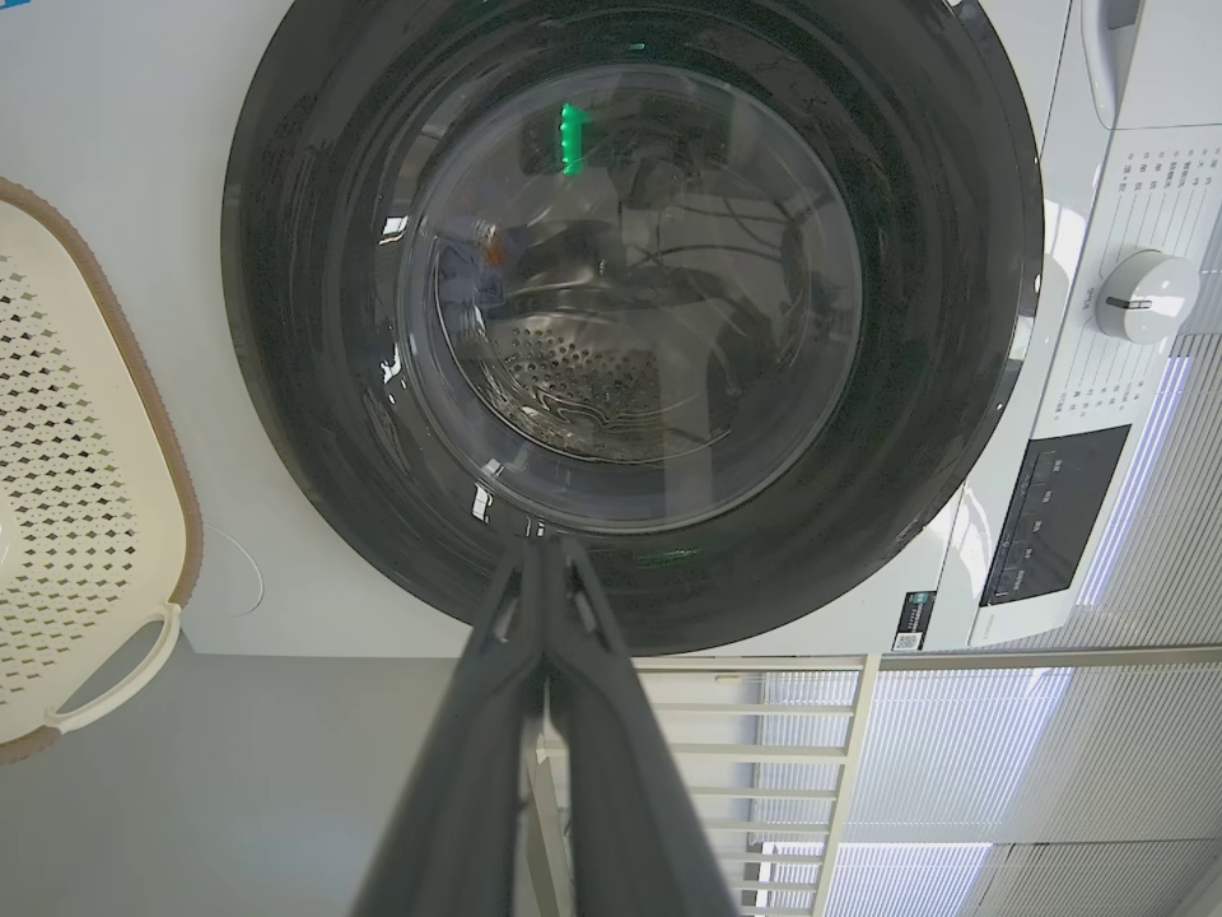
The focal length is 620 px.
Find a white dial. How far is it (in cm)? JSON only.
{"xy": [1144, 293], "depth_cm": 31.9}
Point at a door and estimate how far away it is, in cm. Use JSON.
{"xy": [321, 319], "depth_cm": 35.5}
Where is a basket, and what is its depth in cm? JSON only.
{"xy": [129, 371], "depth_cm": 39.4}
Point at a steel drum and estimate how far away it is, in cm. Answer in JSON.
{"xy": [575, 383], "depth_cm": 41.7}
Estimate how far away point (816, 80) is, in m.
0.296
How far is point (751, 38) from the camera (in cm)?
28.9
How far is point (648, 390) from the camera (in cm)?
41.2
